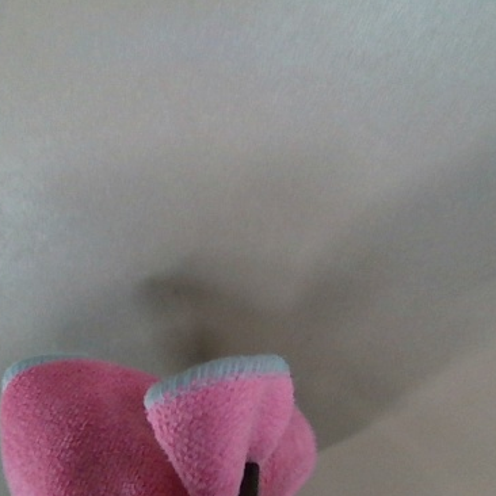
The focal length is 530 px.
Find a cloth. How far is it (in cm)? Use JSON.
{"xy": [113, 447], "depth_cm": 15.9}
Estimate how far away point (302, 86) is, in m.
0.204
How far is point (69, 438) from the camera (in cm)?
15.9
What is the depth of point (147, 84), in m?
0.204
